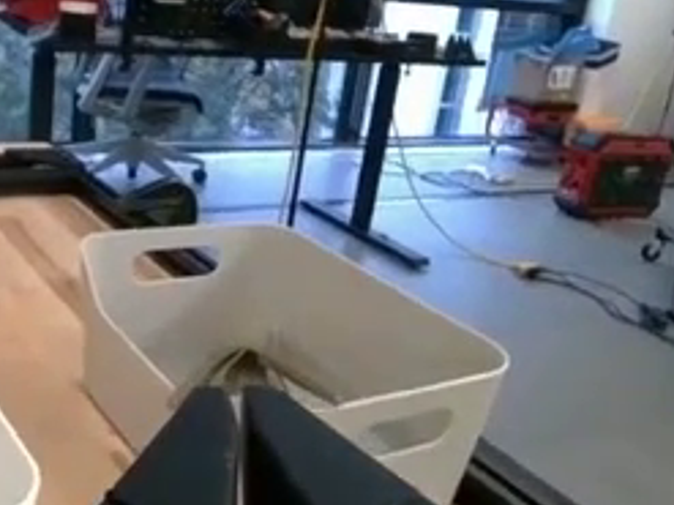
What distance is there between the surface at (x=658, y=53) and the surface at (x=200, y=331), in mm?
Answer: 5403 millimeters.
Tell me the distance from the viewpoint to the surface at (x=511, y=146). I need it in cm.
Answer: 514.2 centimeters.
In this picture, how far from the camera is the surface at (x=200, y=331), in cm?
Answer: 50.3 centimeters.
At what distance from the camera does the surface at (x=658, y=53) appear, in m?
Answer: 5.451 meters.
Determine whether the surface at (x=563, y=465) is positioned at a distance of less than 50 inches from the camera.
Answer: No.
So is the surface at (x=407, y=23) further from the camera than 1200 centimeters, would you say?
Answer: No.
